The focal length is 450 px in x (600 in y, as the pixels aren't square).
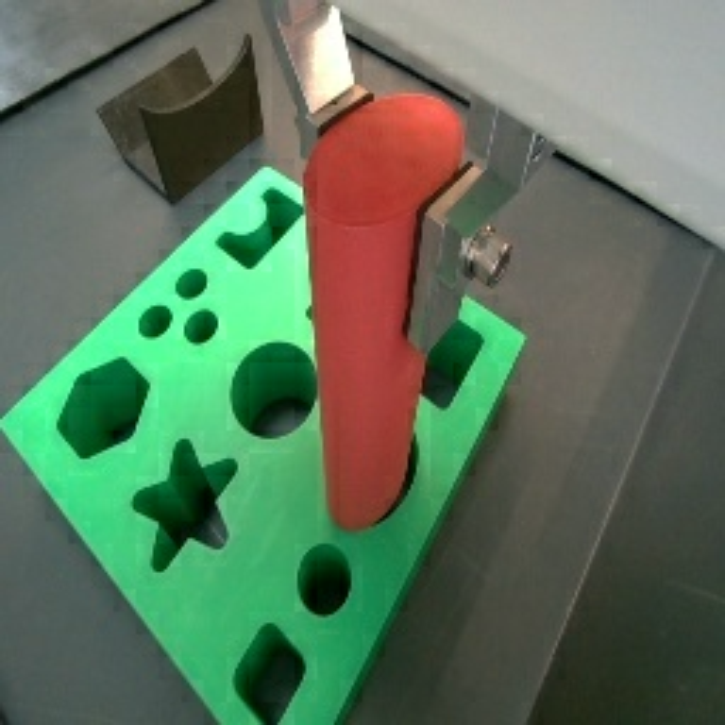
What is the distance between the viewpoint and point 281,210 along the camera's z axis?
14.09 inches

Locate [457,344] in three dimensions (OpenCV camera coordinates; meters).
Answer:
(0.070, -0.011, 0.301)

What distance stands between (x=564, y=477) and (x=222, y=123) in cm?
37.4

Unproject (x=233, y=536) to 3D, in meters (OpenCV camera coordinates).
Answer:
(-0.062, 0.066, 0.227)

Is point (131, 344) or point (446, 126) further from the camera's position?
point (131, 344)

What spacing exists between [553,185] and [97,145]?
46.4 centimetres

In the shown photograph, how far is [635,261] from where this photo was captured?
379 millimetres

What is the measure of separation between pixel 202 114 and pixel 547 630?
0.407 metres

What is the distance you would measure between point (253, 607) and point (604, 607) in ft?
0.600

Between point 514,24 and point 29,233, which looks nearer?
point 514,24

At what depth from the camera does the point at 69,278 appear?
1.235ft

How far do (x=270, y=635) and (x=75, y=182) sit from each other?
396mm

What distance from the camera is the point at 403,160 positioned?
0.391 ft

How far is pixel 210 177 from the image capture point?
1.430 feet

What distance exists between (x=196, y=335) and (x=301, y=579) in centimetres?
14.6

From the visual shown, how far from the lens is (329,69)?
128 millimetres

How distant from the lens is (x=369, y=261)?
0.377 feet

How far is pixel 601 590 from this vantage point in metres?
0.244

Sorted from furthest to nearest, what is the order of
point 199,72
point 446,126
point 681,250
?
point 199,72
point 681,250
point 446,126

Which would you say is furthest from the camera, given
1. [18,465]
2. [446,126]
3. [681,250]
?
[681,250]

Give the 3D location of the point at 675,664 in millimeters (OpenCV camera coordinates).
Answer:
(128, 89, 175)

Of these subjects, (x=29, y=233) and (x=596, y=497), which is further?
(x=29, y=233)

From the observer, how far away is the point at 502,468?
0.295 meters
